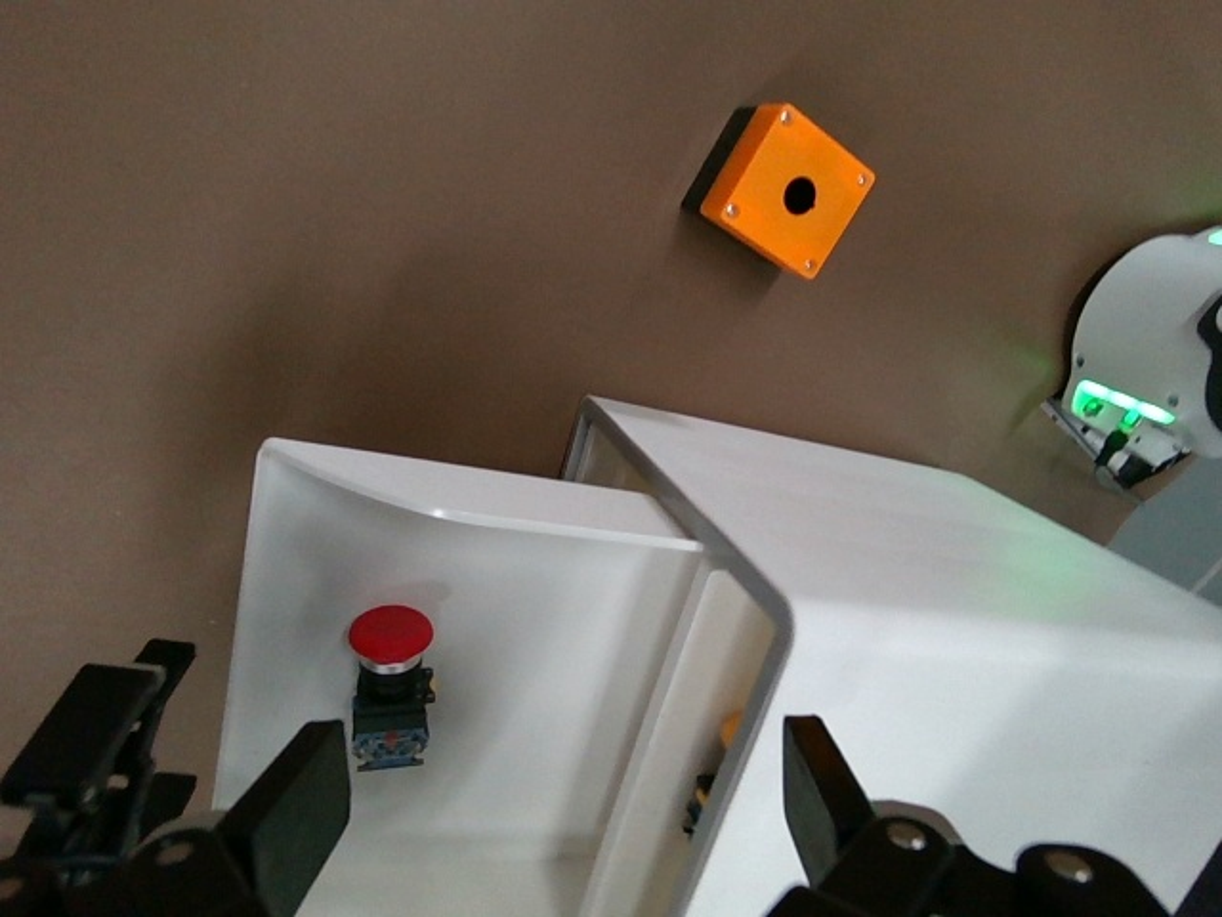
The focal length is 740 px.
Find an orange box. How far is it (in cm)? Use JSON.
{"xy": [778, 182], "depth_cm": 43.4}
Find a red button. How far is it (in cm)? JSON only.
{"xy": [388, 635], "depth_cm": 36.0}
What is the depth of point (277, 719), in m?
0.371
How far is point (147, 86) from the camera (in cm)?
37.5
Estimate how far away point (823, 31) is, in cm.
46.3
